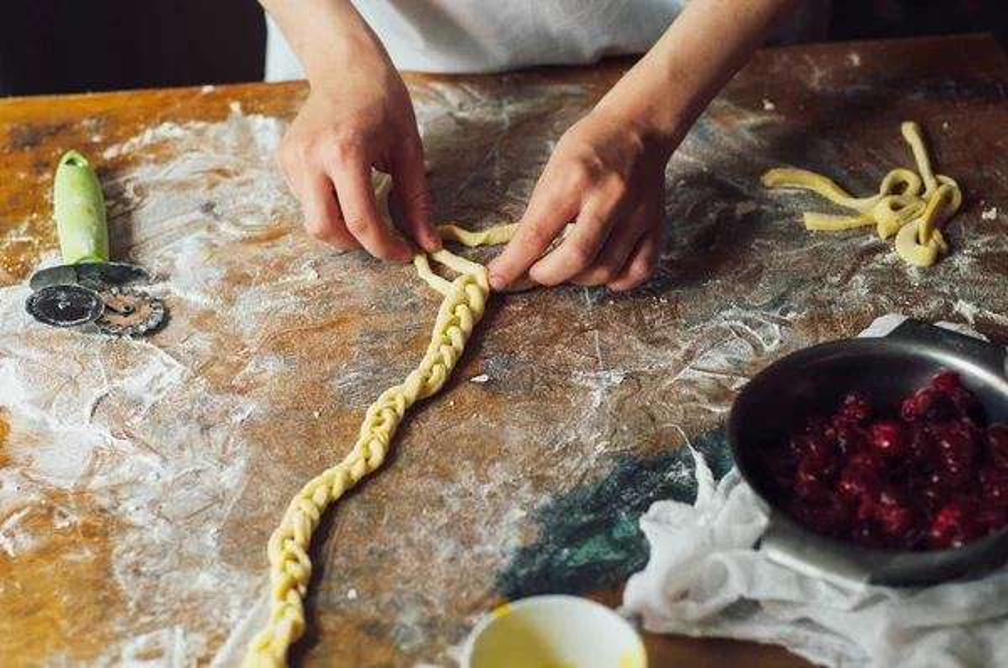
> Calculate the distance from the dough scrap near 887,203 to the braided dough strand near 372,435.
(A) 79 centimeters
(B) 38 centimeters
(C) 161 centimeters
B
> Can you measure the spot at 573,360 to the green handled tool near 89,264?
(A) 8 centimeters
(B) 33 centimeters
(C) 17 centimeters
B
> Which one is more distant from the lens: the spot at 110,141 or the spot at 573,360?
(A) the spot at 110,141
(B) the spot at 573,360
A
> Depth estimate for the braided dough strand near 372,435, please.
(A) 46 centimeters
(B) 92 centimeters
B
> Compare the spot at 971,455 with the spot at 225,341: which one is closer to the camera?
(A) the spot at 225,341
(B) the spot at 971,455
B
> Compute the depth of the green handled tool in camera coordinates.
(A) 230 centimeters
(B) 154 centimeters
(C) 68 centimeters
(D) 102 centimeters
D
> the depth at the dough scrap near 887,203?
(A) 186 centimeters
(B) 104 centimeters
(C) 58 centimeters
B
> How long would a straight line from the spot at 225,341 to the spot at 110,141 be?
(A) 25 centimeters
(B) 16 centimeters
A
